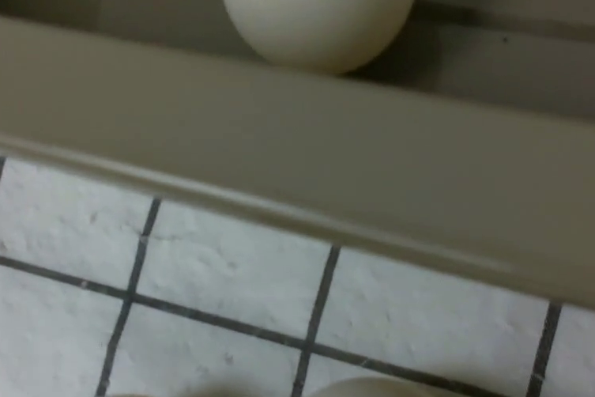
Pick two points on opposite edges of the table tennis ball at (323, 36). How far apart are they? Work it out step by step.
Physical size ≈ 3.1 cm
Edge pixels: (242, 36), (394, 36)
Size in pixels = 394 - 242 = 152 px
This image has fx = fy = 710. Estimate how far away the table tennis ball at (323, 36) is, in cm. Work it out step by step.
Depth = focal length × physical size / size in pixels = 710 × 3.1 / 152 = 14.5 cm
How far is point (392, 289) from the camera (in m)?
0.155
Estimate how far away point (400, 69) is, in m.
0.159
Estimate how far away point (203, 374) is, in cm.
16.5
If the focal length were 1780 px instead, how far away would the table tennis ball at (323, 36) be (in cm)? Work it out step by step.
Depth = focal length × physical size / size in pixels = 1780 × 3.1 / 152 = 36.3 cm
